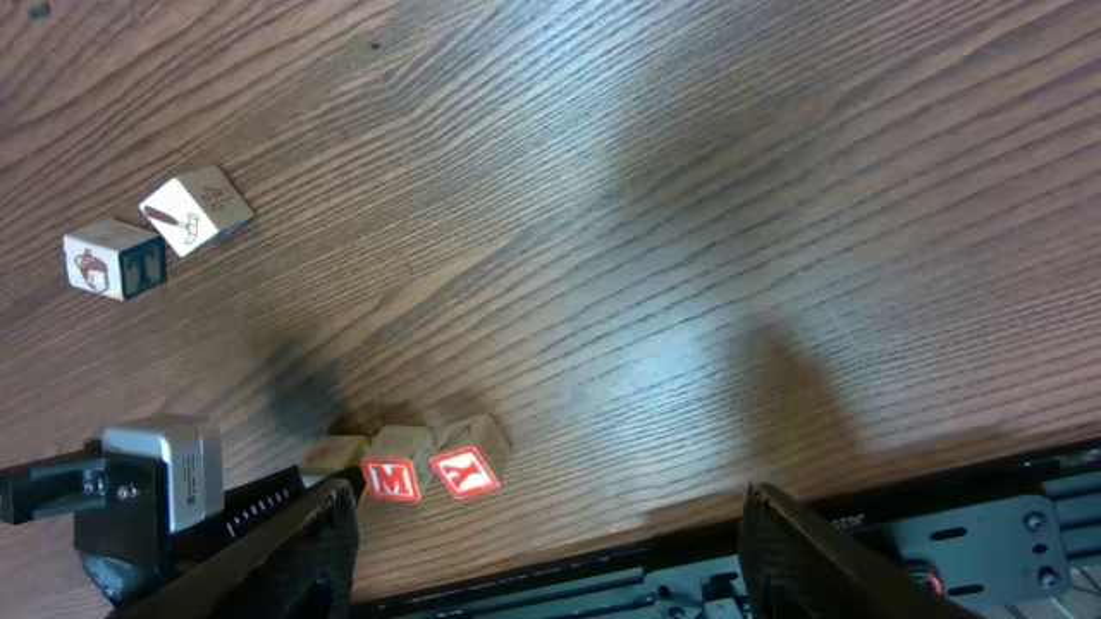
the pale block at 472,458 physical width:
4.2 centimeters
